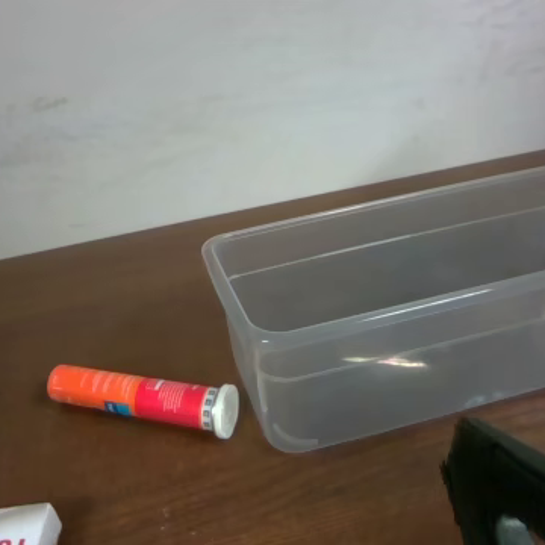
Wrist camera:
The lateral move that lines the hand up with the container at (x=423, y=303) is 0.113 m to the right.
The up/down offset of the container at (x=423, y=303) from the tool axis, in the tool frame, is 0.059 m down.
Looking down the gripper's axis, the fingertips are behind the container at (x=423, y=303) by 0.161 m.
